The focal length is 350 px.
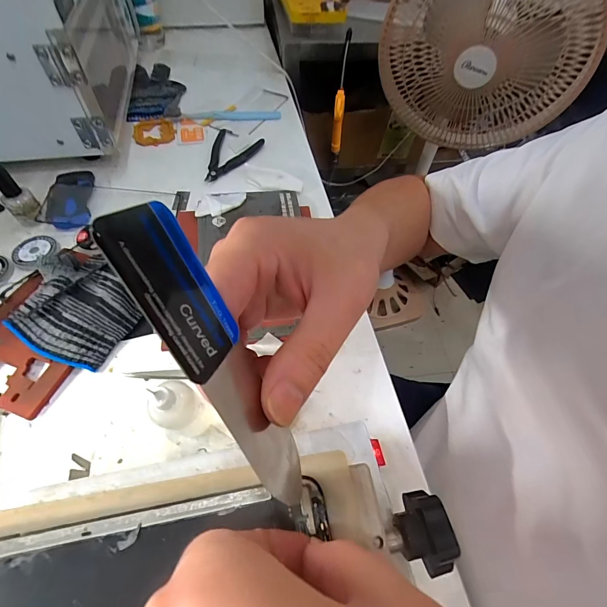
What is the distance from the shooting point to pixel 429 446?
0.34m

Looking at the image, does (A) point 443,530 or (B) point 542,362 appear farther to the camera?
(B) point 542,362

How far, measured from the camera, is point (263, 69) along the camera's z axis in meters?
0.63

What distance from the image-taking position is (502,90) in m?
0.59

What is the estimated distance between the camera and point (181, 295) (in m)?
0.11

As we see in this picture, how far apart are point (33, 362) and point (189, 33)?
0.75 metres

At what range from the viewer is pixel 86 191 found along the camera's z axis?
451 millimetres

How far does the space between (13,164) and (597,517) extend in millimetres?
679

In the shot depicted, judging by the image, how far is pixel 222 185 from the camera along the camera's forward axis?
1.557 ft

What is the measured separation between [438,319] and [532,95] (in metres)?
0.78

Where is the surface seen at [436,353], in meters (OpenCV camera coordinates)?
(0.443, 0.168, 1.163)

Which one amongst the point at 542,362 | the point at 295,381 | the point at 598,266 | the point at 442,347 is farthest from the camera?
the point at 442,347

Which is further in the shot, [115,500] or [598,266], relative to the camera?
[598,266]

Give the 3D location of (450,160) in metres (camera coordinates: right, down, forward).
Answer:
(0.366, -0.355, 0.868)

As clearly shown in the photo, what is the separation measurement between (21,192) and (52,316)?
0.18 m

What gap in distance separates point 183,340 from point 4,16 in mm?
453

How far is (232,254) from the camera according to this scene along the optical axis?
137mm

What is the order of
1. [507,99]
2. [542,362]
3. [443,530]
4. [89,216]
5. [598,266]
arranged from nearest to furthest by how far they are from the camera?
[443,530] → [598,266] → [542,362] → [89,216] → [507,99]

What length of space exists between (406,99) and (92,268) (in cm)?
61.9

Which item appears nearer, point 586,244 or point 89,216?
point 586,244

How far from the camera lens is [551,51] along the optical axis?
0.50m

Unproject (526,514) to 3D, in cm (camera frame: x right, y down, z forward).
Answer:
(14.9, 14.1, 23.3)

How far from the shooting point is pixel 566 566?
19.3cm
